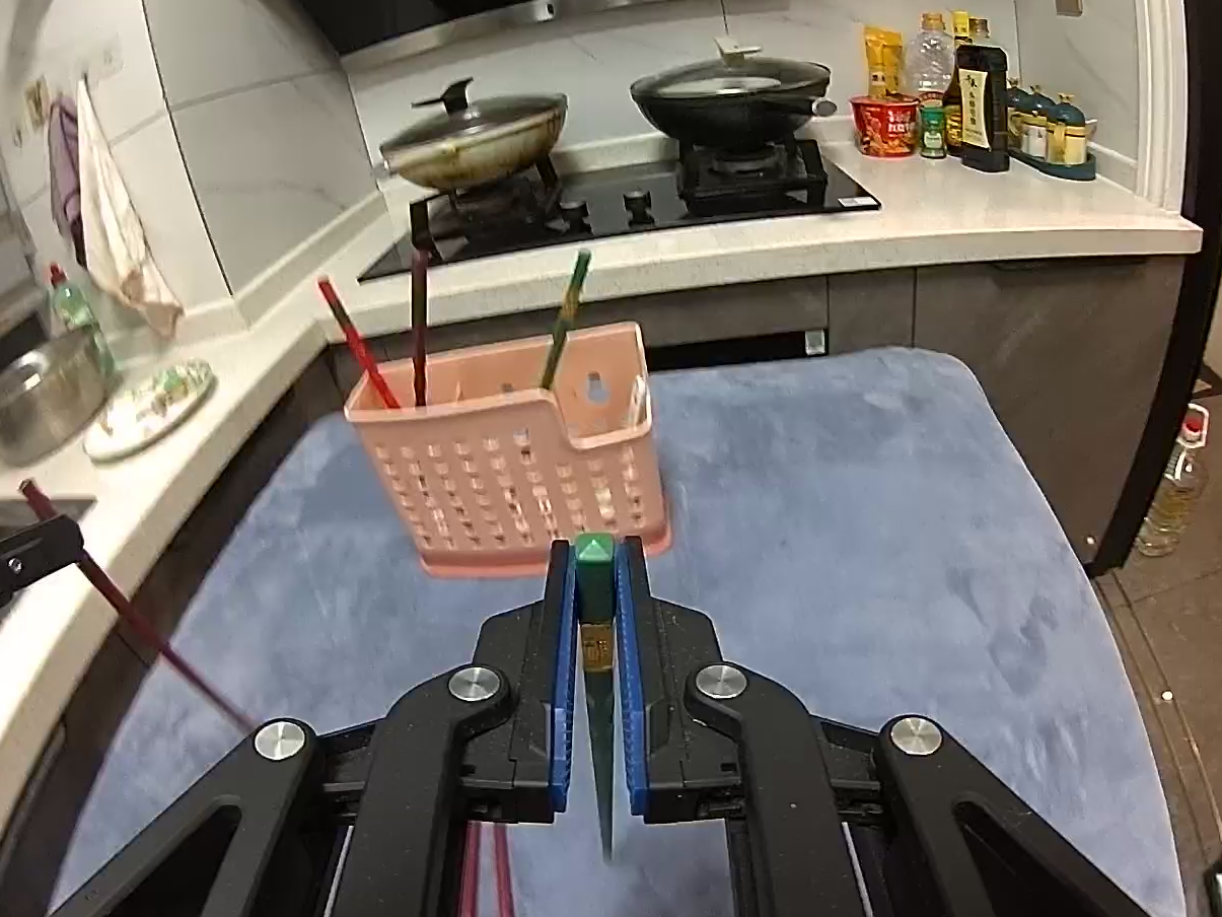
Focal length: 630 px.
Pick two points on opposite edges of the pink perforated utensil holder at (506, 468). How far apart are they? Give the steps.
Actual size ~ 16.1 cm
Opposite edges: (488, 346), (526, 574)
Size in the image = sqrt((526 - 488)**2 + (574 - 346)**2) = 231 px
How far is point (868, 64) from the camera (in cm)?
103.3
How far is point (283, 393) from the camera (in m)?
0.73
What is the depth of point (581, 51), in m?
1.11
